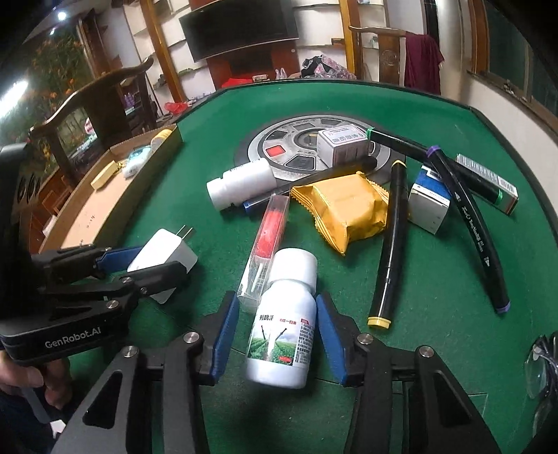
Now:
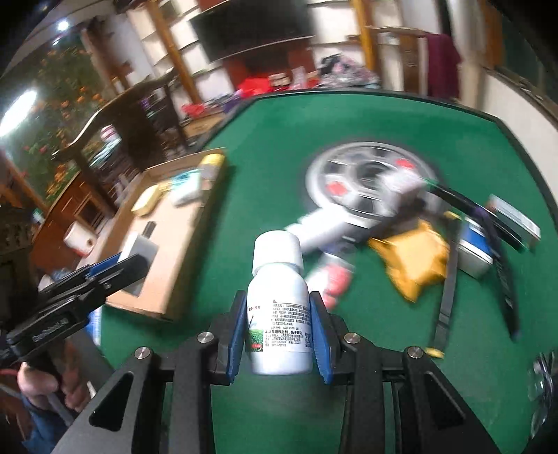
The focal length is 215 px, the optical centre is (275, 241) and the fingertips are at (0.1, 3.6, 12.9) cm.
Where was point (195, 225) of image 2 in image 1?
[130, 185]
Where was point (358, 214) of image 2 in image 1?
[289, 170]
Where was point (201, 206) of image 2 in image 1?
[141, 170]
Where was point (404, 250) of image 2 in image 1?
[331, 195]
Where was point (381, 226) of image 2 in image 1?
[310, 177]
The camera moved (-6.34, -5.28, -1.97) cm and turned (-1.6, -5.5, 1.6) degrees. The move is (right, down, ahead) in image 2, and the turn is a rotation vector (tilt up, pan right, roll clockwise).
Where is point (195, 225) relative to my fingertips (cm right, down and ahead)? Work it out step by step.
In image 1: (130, 185)
Lens distortion: too large to triangulate
Estimated depth ≈ 27.3 cm
Right of the camera ≈ -10.7 cm
Down from the camera ≈ -2.1 cm
Offset = (right, down, depth) - fingertips = (-10.7, -2.1, 27.3) - (0.1, 3.6, 12.9) = (-10.8, -5.7, 14.4) cm
Is that point where the fingertips would close? no
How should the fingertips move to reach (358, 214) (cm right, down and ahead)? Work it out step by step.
In image 1: (289, 170)
Lens distortion: small
With the camera's turn undone = (289, 170) rotated by (1.6, 5.5, -1.6) degrees = (308, 162)
Parallax in y = 162 - 214 = -52 px
Pixels from centre = 162 - 241 = -79 px
Depth = (focal length · move down - pixels from centre · move ahead) / parallax = (215 · (-5.28) - (-79) · (-1.97)) / (-52) = (-1135.2 - 155.63) / (-52) = -1290.83 / (-52) = 24.8 cm
Right of the camera ≈ 10.1 cm
Down from the camera ≈ -3.2 cm
Offset = (right, down, depth) - fingertips = (10.1, -3.2, 24.8) - (0.1, 3.6, 12.9) = (10.0, -6.8, 11.9) cm
Is that point where the fingertips would close? no
